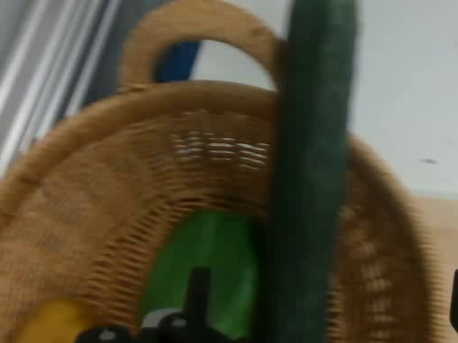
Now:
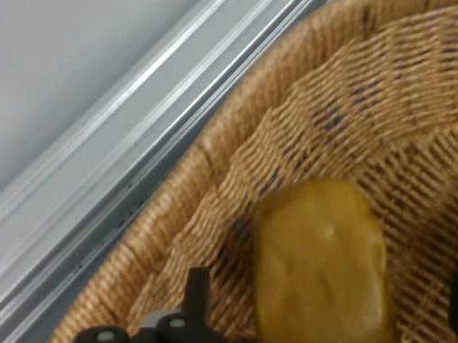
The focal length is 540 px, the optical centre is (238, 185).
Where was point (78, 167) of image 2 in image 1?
out of view
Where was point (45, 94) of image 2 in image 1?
out of view
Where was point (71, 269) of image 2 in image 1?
out of view
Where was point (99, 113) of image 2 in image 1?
out of view
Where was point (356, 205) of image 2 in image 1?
[58, 316]
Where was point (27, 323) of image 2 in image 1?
out of view
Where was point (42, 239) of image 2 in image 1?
out of view
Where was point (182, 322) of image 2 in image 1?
on the gripper
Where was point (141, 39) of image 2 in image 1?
out of view
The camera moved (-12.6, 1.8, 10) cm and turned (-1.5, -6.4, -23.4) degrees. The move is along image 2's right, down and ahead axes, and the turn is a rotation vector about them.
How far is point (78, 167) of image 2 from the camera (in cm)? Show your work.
Same point in image 1: out of view, so can't triangulate
Estimated depth ≈ 31.6 cm
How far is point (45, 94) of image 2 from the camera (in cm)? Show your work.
Same point in image 1: out of view, so can't triangulate
Estimated depth ≈ 32.6 cm
